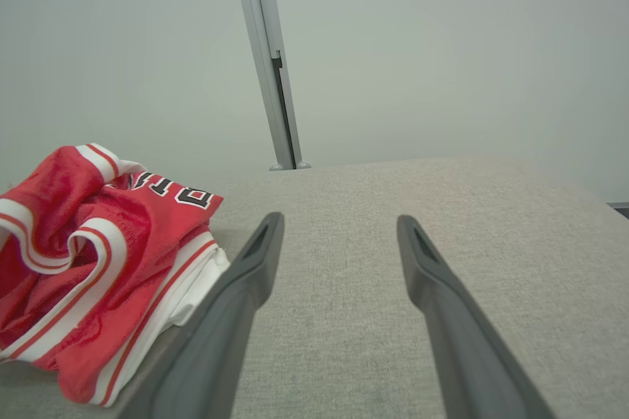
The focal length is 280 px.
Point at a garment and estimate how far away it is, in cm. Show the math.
Location: (89, 250)
Edges: (58, 371), (125, 161)
Size in pixels = sqrt((125 - 58)^2 + (371 - 161)^2) = 220 px
Physical size: about 14.6 cm
Depth = focal length * physical size / size in pixels = 280 * 14.6 / 220 = 18.6 cm
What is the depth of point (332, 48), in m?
0.59
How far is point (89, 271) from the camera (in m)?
0.17
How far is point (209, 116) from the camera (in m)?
0.66
